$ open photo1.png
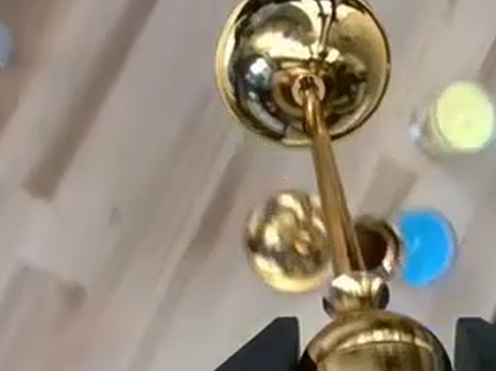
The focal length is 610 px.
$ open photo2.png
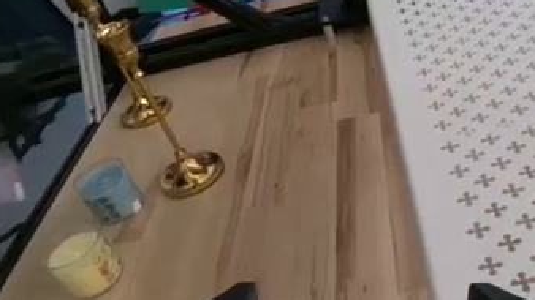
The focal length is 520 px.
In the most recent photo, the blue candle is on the left.
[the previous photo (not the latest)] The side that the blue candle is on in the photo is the right.
